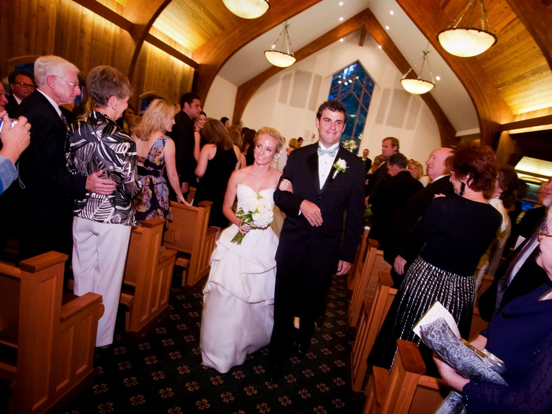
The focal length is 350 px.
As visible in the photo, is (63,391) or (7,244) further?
(7,244)

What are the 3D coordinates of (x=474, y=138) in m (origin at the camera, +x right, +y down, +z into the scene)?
(7.00, -2.41, 11.83)

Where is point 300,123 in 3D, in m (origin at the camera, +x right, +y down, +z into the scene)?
(1.11, -3.67, 15.41)

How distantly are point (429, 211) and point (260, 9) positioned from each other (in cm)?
607

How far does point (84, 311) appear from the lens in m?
2.20

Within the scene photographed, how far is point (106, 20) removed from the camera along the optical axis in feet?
23.0

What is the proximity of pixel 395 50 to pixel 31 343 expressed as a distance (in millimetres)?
15286

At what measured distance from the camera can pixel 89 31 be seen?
664cm

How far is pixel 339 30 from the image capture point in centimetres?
1383

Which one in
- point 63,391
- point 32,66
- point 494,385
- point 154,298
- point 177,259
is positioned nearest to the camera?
point 494,385

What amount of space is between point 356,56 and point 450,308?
14.9 meters

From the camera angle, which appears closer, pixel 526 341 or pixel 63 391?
pixel 526 341

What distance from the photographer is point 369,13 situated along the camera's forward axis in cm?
1328

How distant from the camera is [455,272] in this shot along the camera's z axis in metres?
2.24

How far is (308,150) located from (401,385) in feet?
5.49

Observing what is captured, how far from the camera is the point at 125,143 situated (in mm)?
2372

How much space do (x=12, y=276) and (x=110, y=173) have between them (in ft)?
2.74

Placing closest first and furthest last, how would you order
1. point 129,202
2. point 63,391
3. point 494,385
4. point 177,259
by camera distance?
point 494,385, point 63,391, point 129,202, point 177,259

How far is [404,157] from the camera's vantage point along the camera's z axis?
14.4 feet

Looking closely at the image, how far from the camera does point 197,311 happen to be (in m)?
3.67

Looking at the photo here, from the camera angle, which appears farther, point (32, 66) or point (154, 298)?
point (32, 66)

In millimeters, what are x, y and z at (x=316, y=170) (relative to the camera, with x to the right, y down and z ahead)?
(303, -263, 2524)

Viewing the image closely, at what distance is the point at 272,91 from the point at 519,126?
31.5 feet
